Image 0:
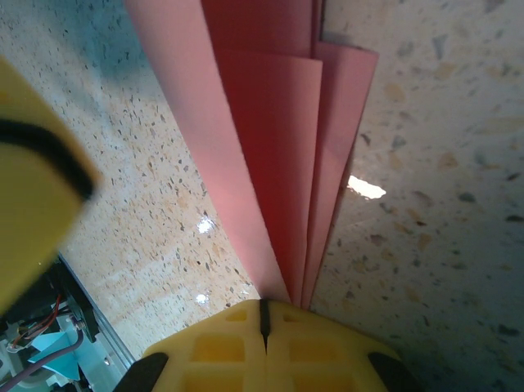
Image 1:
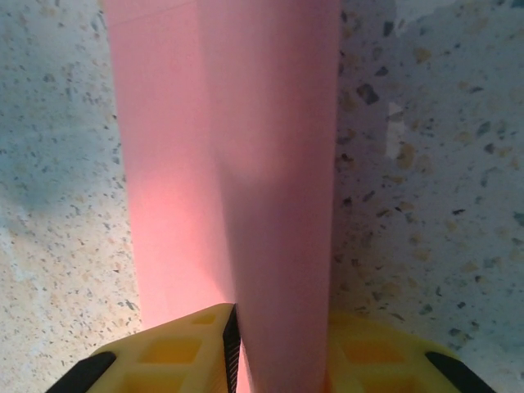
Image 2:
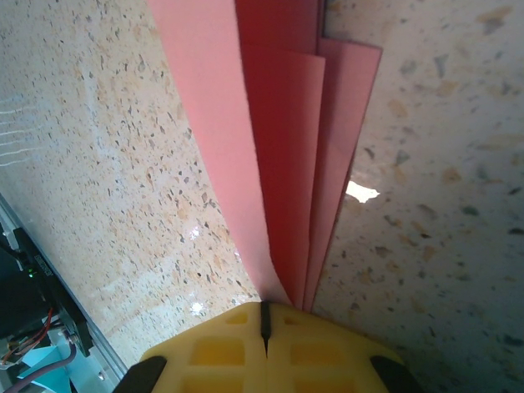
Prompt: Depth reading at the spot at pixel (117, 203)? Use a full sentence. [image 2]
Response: The spot at pixel (117, 203) appears at a camera distance of 15.1 cm.

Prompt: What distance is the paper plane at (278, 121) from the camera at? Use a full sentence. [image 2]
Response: The camera sees the paper plane at (278, 121) at a depth of 6.5 cm.

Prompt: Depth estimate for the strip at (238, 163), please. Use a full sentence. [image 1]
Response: Seen from the camera, the strip at (238, 163) lies at a depth of 8.0 cm.

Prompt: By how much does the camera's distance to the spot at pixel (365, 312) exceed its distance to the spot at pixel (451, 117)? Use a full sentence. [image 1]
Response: The camera's distance to the spot at pixel (365, 312) is greater than its distance to the spot at pixel (451, 117) by 2.3 cm.

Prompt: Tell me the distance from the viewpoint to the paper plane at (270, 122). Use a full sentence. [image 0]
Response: The paper plane at (270, 122) appears at a camera distance of 6.2 cm.

